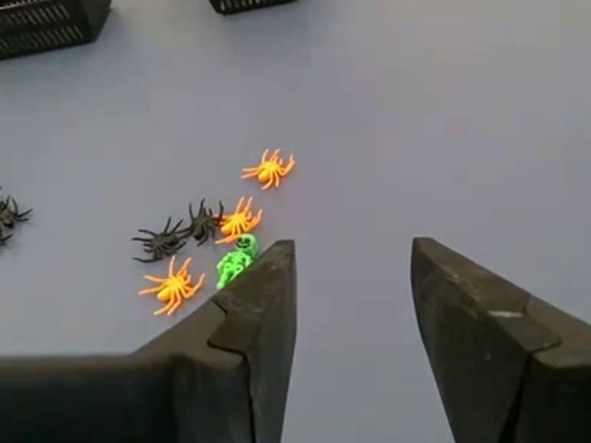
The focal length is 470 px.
Operator: How far laterally do the gripper fingers have to travel to be aligned with the orange spider at (174, 289), in cm?
Robot: Left 8.2 centimeters
Operator: wrist view, fingers at the orange spider at (174, 289), up or down?
Robot: Down
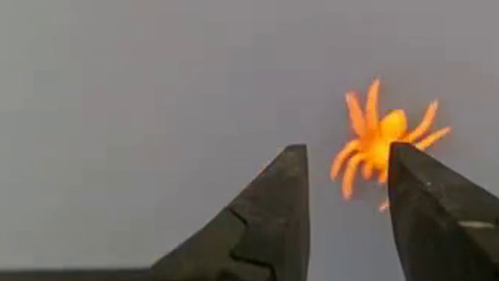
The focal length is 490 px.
Operator: How far laterally do the gripper fingers have to travel to be aligned with the orange spider, in cm?
Robot: Right 1.1 centimeters
